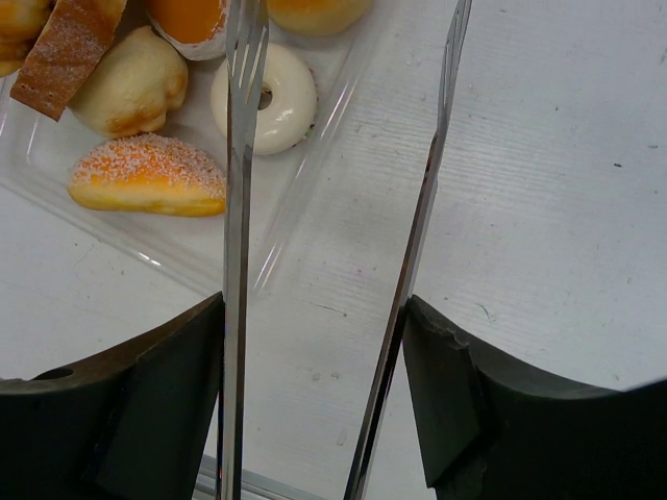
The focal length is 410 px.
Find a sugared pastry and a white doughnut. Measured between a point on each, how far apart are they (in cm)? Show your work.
Sugared pastry: at (147, 172), depth ≈ 24.9 cm
White doughnut: at (286, 120), depth ≈ 25.3 cm
Gap across the image ≈ 9.1 cm
Depth gap = 25.3 − 24.9 = 0.4 cm
Total distance = √(gap across the image² + depth gap²) = √(9.1² + 0.4²) = 9.1 cm
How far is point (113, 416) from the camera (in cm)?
7.0
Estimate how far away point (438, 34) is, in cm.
25.9
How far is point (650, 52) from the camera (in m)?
0.24
